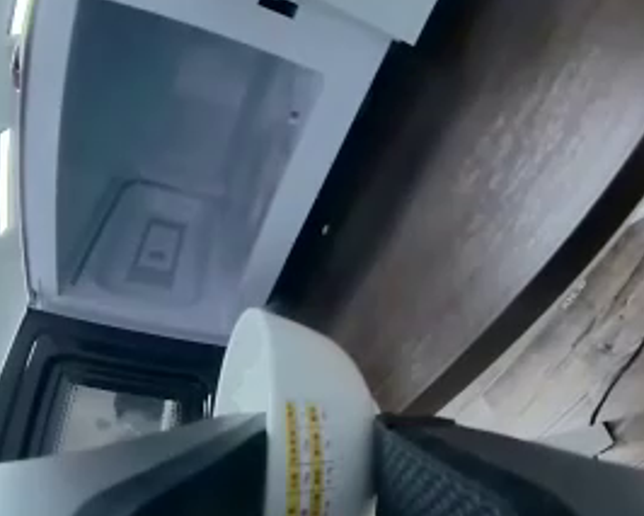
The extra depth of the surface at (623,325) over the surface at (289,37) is 17.4 in.
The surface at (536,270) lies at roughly 4.8 in from the camera.
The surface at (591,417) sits 26.5 in from the camera.
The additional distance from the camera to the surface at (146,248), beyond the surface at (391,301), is 10.5 in.
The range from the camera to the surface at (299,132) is 10.6 in.
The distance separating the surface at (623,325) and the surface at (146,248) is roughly 36.5 in.
